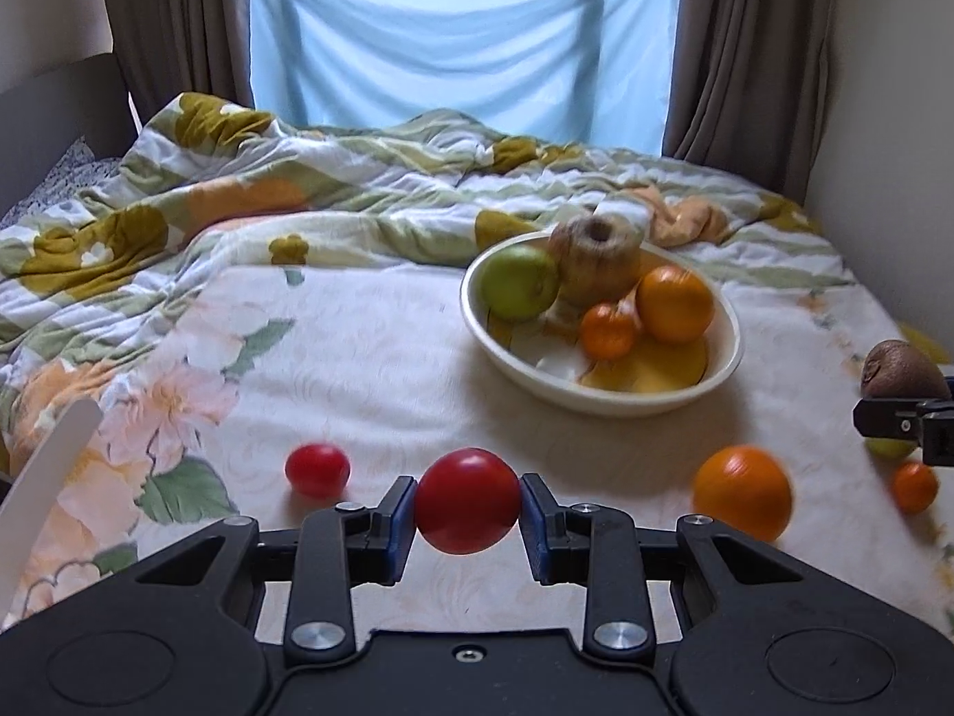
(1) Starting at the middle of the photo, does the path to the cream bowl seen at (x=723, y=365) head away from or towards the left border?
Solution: away from
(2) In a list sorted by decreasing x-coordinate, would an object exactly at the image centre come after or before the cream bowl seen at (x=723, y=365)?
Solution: after
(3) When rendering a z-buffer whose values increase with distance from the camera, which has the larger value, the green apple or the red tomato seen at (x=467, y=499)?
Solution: the green apple
